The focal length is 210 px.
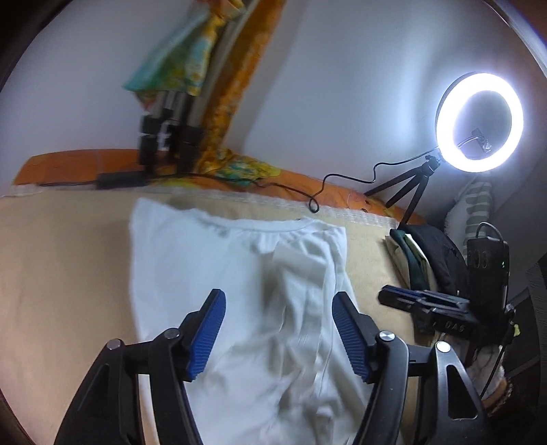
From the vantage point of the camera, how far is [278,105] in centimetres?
25.9

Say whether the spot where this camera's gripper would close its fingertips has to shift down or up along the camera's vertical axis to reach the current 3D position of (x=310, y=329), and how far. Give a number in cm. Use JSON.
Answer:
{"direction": "down", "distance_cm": 5.3}

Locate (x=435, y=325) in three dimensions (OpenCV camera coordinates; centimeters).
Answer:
(14.8, 8.4, 13.5)

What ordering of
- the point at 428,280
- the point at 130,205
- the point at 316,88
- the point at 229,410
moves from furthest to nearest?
the point at 428,280
the point at 316,88
the point at 130,205
the point at 229,410

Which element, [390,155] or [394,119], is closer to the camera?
[394,119]

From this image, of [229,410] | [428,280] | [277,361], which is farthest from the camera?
[428,280]

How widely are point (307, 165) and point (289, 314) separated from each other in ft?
0.91

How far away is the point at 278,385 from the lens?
0.473 feet

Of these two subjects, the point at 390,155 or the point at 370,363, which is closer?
the point at 370,363

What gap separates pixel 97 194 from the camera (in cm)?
16.9

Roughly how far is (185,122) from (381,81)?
0.30m

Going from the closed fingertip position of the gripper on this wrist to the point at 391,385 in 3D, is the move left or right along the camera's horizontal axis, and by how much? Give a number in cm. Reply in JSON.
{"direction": "right", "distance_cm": 3.7}

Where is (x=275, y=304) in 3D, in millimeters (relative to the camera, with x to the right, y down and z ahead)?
(1, 64, 182)

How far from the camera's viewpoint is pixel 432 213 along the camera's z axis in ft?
2.17

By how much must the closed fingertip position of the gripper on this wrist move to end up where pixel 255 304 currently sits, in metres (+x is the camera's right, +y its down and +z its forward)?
(-0.017, 0.031, 0.054)

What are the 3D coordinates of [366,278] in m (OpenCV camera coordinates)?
(0.133, 0.065, 0.277)

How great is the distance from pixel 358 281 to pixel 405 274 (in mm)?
127

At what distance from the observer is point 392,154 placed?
37.6 centimetres

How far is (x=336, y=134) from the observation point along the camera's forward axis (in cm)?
31.9

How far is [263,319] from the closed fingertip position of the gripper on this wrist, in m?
0.07

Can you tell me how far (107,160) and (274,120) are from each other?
0.25 meters

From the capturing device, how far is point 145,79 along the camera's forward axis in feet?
0.41

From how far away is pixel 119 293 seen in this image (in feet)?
0.44

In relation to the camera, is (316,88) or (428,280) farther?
(428,280)

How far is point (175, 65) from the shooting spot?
5.06 inches

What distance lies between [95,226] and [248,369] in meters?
0.20

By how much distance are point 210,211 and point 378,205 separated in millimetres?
428
